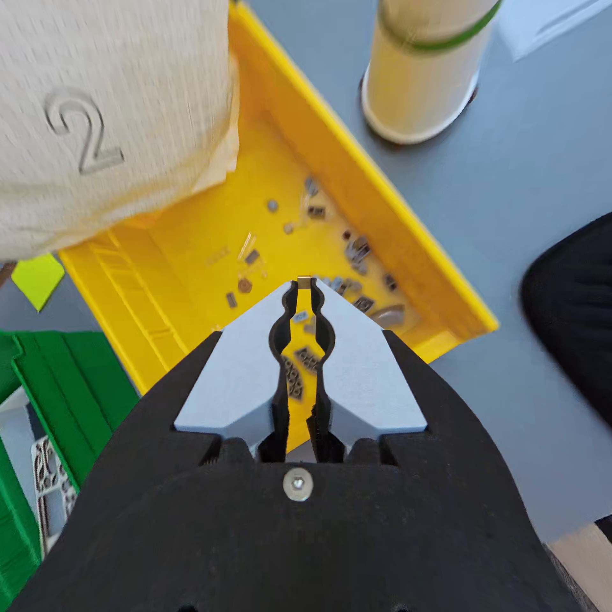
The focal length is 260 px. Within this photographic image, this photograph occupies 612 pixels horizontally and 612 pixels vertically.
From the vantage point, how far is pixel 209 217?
28.0 centimetres

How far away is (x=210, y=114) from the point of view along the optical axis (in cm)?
19.4

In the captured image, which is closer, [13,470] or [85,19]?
[85,19]

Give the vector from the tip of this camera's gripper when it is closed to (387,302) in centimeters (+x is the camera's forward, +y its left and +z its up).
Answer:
(8.9, -7.7, -1.1)

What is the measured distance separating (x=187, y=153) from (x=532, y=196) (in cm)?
28.4

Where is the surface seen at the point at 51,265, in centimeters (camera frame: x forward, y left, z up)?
(35.5, 35.2, 5.7)

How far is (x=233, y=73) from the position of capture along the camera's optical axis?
0.195 m

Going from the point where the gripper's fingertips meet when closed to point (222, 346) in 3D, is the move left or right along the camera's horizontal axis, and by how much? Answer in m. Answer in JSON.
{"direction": "left", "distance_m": 0.028}

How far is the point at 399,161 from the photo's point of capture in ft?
0.775

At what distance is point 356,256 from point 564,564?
1.325 metres

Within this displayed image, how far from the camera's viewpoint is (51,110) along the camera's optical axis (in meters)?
0.134

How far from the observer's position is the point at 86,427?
10.00 inches

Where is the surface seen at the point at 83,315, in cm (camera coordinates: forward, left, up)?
(34.4, 29.8, -1.2)

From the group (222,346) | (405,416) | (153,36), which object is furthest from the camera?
(153,36)

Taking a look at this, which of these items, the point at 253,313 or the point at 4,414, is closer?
the point at 253,313

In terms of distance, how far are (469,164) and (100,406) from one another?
1.432ft

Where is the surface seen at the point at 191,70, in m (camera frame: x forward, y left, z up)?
(0.166, 0.074, 0.152)

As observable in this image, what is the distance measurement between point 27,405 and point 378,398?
0.519 metres

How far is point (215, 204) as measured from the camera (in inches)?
10.93

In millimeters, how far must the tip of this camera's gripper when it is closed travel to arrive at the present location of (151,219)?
238

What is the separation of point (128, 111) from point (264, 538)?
0.721 ft

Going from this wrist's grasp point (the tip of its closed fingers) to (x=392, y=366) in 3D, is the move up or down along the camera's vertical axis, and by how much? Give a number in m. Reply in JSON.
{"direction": "down", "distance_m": 0.033}

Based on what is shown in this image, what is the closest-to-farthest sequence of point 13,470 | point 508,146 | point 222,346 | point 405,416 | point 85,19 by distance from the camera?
point 405,416 < point 222,346 < point 85,19 < point 508,146 < point 13,470

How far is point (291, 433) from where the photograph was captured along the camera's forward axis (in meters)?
0.220

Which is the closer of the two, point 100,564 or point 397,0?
point 100,564

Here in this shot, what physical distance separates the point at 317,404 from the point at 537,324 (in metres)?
0.228

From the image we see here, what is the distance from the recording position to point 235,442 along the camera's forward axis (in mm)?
61
